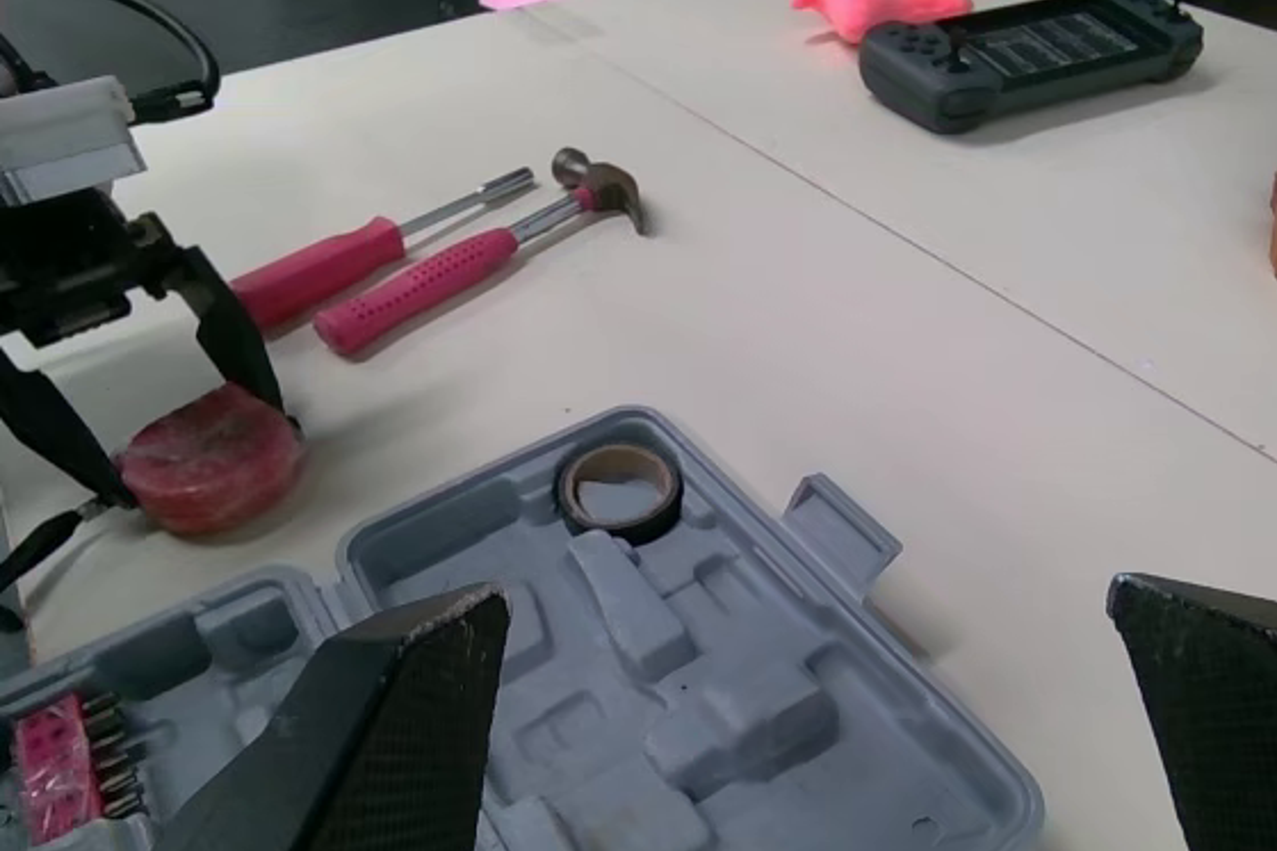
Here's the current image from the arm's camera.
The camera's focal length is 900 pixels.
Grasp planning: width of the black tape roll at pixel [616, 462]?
4.1 cm
